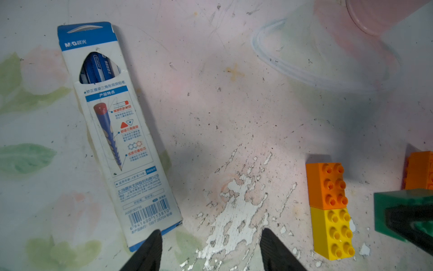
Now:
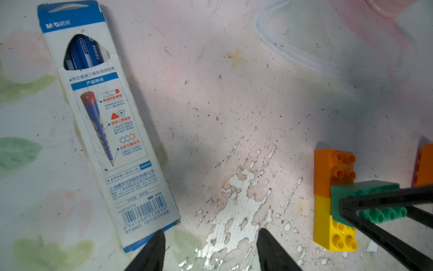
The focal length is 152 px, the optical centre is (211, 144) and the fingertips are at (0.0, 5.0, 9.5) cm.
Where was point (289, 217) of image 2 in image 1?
[284, 220]
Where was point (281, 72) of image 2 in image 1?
[276, 85]
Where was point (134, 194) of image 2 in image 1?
[140, 197]
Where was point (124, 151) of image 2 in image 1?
[131, 157]
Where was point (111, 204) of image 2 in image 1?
[119, 206]
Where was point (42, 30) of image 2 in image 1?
[61, 48]
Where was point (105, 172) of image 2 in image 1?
[114, 176]
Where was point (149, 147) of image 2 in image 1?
[155, 153]
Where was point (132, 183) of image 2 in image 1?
[138, 186]
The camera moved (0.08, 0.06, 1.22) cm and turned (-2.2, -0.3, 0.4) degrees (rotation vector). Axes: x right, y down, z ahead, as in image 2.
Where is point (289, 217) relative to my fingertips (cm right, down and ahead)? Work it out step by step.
Match in image 1: (284, 220)
Lens distortion: small
Corrected for the turn = (284, 220) rotated by (2.2, 0.3, -0.4) degrees = (284, 213)
Shift in x = 284 − 289 = -5 px, too small to triangulate
Depth by eye ≈ 16.5 cm
Right of the camera ≈ 8.5 cm
Down from the camera ≈ 7.3 cm
Offset = (right, down, depth) − fingertips = (8.5, 7.3, 16.5) − (0.0, 5.0, 9.5) = (8.5, 2.3, 7.0) cm
Between the fingers? no
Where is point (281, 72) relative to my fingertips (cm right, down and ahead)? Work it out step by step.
Match in image 1: (276, 85)
Lens distortion: small
Corrected for the turn = (276, 85) rotated by (2.2, 0.3, -0.4) degrees = (278, 78)
Shift in y = 78 − 72 = 6 px, too small to triangulate
Depth by eye ≈ 18.1 cm
Right of the camera ≈ 8.4 cm
Down from the camera ≈ -8.1 cm
Offset = (right, down, depth) − fingertips = (8.4, -8.1, 18.1) − (0.0, 5.0, 9.5) = (8.4, -13.1, 8.6) cm
Between the fingers? no
